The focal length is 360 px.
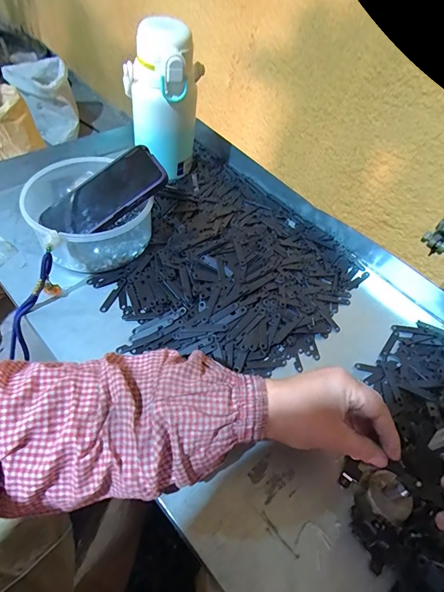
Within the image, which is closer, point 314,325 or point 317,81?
point 314,325

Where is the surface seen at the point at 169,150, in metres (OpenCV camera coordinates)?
(-0.078, -0.216, 0.532)

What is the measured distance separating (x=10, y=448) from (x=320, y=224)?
0.464 meters

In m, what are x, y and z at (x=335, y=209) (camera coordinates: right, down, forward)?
(0.433, -0.332, 1.366)

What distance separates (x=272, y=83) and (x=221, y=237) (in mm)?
1119

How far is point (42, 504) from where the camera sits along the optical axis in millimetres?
274

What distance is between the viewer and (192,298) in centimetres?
41.3

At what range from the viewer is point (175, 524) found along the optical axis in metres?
0.300

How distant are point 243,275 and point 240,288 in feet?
0.073

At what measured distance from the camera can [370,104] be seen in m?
1.086

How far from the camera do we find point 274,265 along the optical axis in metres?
0.458

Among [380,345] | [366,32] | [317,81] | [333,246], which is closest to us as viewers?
[380,345]

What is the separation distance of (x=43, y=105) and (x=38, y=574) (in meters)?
2.082

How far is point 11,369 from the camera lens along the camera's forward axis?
28.9cm

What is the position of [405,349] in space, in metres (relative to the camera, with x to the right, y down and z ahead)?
(0.221, 0.065, 0.432)

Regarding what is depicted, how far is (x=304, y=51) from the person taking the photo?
116.0cm

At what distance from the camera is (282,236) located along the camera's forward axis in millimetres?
512

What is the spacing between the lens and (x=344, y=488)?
0.331 m

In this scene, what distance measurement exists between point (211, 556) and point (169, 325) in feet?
0.706

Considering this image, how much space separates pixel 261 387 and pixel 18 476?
19.2 cm

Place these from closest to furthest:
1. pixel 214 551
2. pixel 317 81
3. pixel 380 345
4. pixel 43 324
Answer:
pixel 214 551
pixel 43 324
pixel 380 345
pixel 317 81

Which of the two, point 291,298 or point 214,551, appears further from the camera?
point 291,298
